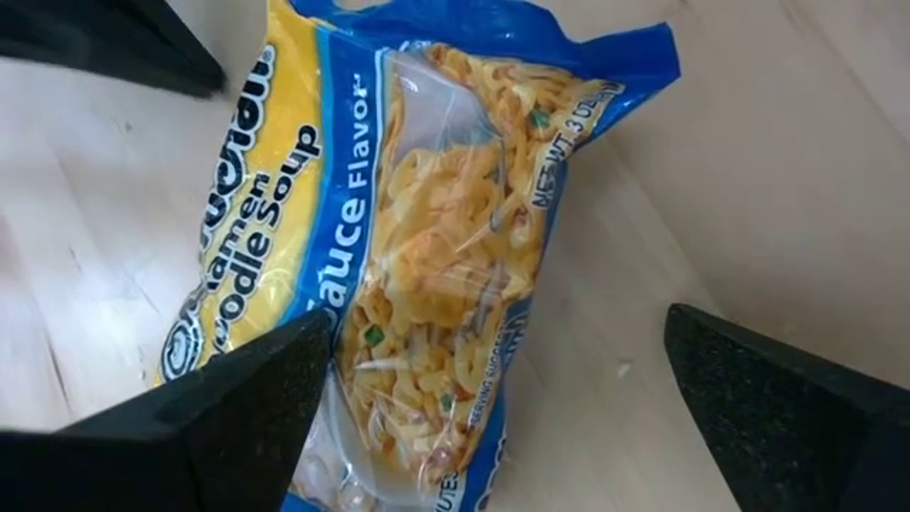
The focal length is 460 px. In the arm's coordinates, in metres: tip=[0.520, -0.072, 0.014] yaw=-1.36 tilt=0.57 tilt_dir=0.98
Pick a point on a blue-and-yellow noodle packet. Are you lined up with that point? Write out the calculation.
Blue-and-yellow noodle packet: at (421, 105)
Spot straight below the gripper: (498, 336)
Error right in the picture ≈ -0.012 m
Error up in the picture ≈ 0.051 m
Picture right, in the arm's axes = (cos(yaw), sin(yaw)) = (cos(-1.36), sin(-1.36)) = (0.209, -0.978)
Picture up, in the arm's axes = (-sin(yaw), cos(yaw)) = (0.978, 0.209)
Move = error right · picture right + error up · picture up = -0.012 · (0.209, -0.978) + 0.051 · (0.978, 0.209) = (0.047, 0.022) m
New position = tip + move = (0.520, -0.072) + (0.047, 0.022) = (0.567, -0.050) m
Length of the move = √(0.047² + 0.022²) = 0.052 m
Lined up (within 0.02 m)? 0.052 ≥ 0.02, so no
